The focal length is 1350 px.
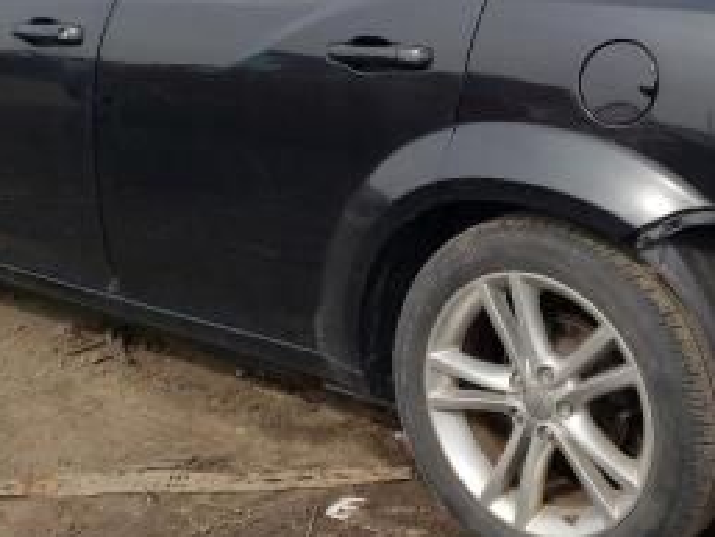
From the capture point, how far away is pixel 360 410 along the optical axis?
3.60m

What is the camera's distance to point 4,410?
3731mm

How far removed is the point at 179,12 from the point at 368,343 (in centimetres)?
89

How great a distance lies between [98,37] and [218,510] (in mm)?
1150

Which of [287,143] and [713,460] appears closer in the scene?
[713,460]

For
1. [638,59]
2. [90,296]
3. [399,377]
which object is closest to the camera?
[638,59]

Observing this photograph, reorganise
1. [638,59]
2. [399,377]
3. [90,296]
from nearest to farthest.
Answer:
[638,59] < [399,377] < [90,296]

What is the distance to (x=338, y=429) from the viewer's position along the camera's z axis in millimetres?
3504

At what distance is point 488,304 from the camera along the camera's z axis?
273cm

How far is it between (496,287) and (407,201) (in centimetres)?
25

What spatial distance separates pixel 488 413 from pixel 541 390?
0.21 metres

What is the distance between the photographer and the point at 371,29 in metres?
2.79

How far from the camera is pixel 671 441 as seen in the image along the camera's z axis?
251 cm

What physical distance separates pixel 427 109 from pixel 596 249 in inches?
17.9

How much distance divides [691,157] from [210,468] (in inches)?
59.8

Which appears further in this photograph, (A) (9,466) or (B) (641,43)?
(A) (9,466)

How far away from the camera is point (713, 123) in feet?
7.68

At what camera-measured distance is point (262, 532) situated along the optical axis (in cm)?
307

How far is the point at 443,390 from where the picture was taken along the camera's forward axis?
9.43ft

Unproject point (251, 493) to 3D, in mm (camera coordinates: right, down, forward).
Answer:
(-241, 517, 3233)

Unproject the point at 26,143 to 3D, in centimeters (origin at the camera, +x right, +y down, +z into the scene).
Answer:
(-84, -32, 351)

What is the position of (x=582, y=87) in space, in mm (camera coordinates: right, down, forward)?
(422, -337, 2489)

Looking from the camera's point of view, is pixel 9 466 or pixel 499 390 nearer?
pixel 499 390
